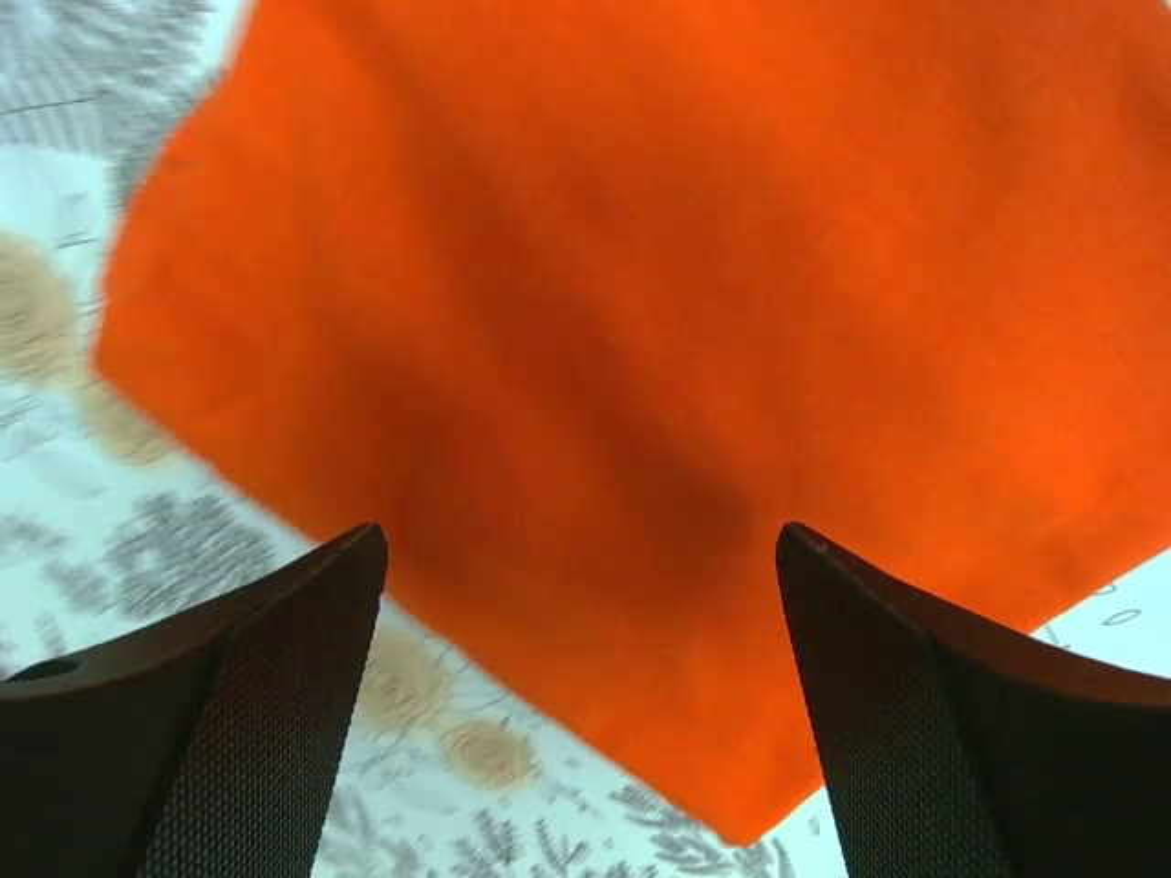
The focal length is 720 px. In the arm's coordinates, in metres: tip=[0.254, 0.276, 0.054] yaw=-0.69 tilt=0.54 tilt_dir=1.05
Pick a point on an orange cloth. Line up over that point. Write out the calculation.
Orange cloth: at (582, 293)
Where the gripper would land: (592, 489)
Error right in the image ≈ -0.002 m
Error up in the image ≈ 0.046 m
Image right, in the arm's axes = (cos(yaw), sin(yaw)) = (cos(-0.69), sin(-0.69)) = (0.771, -0.637)
Image up, in the arm's axes = (-sin(yaw), cos(yaw)) = (0.637, 0.771)
Move = error right × image right + error up × image up = -0.002 × (0.771, -0.637) + 0.046 × (0.637, 0.771) = (0.028, 0.037) m
Goal = tip + move = (0.254, 0.276) + (0.028, 0.037) = (0.282, 0.313) m
Length of the move = √(0.028² + 0.037²) = 0.046 m
Already lined up (within 0.02 m)? 0.046 ≥ 0.02, so no
